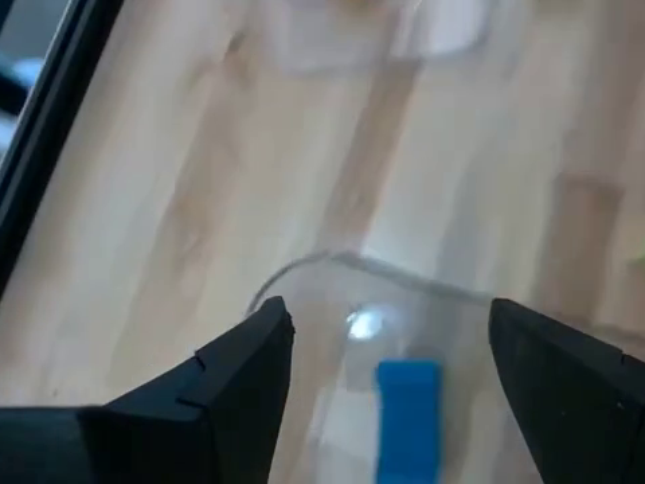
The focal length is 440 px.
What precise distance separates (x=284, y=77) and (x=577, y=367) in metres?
0.27

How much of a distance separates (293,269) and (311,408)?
8.2 centimetres

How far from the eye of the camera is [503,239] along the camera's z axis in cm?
24.3

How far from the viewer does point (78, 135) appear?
0.33 metres

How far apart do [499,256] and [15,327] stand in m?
0.32

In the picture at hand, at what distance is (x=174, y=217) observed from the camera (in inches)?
11.63

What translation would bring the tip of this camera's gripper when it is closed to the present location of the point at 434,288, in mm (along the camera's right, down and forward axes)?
(47, 6, 138)

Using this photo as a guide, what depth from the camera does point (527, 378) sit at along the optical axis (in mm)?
85

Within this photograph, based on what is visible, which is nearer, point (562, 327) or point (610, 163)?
point (562, 327)

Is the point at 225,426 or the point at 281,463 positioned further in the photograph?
the point at 281,463

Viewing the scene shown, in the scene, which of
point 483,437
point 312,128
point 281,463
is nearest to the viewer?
point 483,437

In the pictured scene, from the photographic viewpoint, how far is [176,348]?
27.7 cm

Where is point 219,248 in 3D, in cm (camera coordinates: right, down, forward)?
(-6.5, 0.4, 28.3)

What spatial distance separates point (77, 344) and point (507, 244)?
0.916ft

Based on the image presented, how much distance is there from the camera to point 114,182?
311mm

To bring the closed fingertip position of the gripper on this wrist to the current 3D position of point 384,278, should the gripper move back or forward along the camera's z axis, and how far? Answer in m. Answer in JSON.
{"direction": "forward", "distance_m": 0.146}

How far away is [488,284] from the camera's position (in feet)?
0.79

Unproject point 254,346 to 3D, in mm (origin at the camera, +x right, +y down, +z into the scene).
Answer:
(-12, 19, 79)

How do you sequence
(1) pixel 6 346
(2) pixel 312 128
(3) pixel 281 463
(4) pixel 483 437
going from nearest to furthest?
(4) pixel 483 437 < (3) pixel 281 463 < (2) pixel 312 128 < (1) pixel 6 346

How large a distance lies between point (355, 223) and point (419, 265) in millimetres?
46

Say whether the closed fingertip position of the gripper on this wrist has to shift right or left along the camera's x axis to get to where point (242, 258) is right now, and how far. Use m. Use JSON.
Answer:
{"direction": "left", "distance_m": 0.067}

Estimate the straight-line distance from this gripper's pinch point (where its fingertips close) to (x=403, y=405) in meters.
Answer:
0.13

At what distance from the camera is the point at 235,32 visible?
1.021ft

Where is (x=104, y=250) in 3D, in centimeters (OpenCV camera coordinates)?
(-14.7, 0.6, 30.3)

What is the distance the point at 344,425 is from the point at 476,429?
2.84 inches

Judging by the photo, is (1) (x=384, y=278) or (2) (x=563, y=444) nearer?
(2) (x=563, y=444)

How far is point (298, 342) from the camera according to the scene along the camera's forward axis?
260 millimetres
